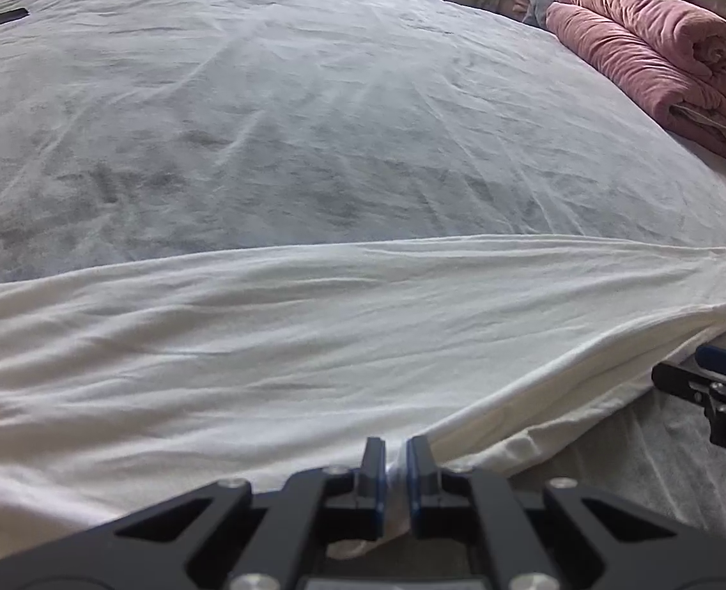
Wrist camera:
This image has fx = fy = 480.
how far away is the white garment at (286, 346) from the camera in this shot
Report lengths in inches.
8.2 in.
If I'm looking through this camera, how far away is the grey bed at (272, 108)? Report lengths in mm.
388 mm.
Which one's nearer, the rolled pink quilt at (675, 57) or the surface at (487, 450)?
The surface at (487, 450).
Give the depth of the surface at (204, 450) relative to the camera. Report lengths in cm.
16.4 cm.
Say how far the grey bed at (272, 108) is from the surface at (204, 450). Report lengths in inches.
12.3 in.
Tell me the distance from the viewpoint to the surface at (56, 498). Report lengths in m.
0.135 m.
